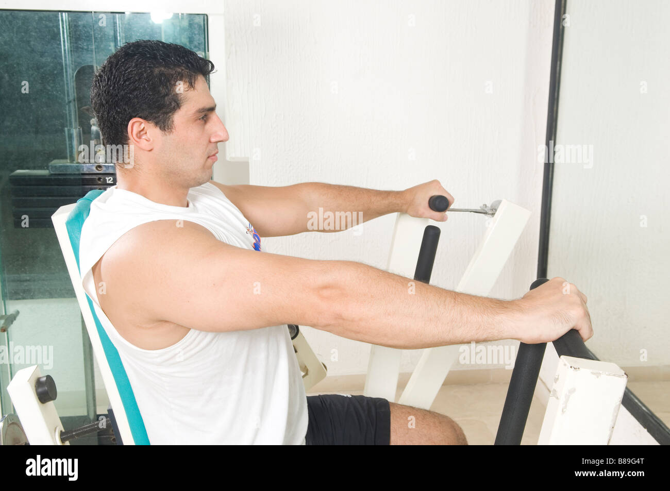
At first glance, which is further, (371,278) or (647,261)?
(647,261)

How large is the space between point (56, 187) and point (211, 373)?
4.80ft

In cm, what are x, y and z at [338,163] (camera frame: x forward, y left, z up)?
(245, -1, 35)

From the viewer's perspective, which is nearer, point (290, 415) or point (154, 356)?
point (154, 356)

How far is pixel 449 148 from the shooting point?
2.49m

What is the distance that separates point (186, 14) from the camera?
2227mm

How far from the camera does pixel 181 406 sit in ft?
3.73

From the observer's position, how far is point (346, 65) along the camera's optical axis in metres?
2.38

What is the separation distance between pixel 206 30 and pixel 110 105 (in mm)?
1241

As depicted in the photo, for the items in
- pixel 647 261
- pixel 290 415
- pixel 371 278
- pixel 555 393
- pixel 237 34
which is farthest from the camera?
pixel 237 34

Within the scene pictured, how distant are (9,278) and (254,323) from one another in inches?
66.4

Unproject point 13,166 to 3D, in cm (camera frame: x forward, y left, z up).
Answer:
(215, 121, 30)

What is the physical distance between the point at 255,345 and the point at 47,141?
1.49 meters

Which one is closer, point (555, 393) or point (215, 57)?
point (555, 393)

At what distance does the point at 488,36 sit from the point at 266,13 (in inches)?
36.4

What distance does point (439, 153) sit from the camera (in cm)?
249

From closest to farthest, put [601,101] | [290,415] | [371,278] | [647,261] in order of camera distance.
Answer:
[371,278] < [290,415] < [647,261] < [601,101]

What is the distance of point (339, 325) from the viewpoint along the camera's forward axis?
36.0 inches

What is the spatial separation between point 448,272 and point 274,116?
1.05 meters

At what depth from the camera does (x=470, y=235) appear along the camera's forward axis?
8.51 ft

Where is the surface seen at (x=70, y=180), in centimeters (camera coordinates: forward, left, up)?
(221, 102, 25)

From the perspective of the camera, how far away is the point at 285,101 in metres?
2.37

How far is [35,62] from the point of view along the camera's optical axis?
2.13 meters
